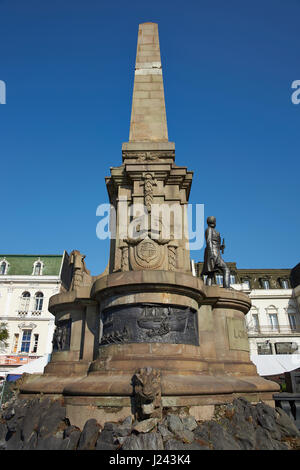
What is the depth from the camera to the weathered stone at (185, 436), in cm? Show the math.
Edge pixels: (176, 436), (193, 436)
Physical span across the view ≈ 27.4 cm
Span in pixels = 193 - 176 = 17 px
Focal length ≈ 320 px
Distance = focal length × physical span / span in pixels = 320 × 27.4 / 17 = 515.8 cm
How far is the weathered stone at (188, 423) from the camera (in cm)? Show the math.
Edge pixels: (186, 416), (193, 431)
Physical span across the view ≈ 28.4 cm
Span in pixels = √((193 - 186)² + (431 - 416)²) = 17 px
Distance = focal length × physical span / span in pixels = 320 × 28.4 / 17 = 534.6 cm
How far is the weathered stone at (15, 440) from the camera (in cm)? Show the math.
Edge pixels: (16, 431), (16, 450)
Physical span across the view ≈ 32.2 cm
Span in pixels = 450 - 431 = 19 px
Distance = focal length × physical span / span in pixels = 320 × 32.2 / 19 = 542.3 cm
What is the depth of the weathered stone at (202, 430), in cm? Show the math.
Edge pixels: (206, 421), (206, 442)
Physical span across the view ≈ 35.4 cm
Span in pixels = 442 - 421 = 21 px
Distance = focal length × physical span / span in pixels = 320 × 35.4 / 21 = 539.4 cm
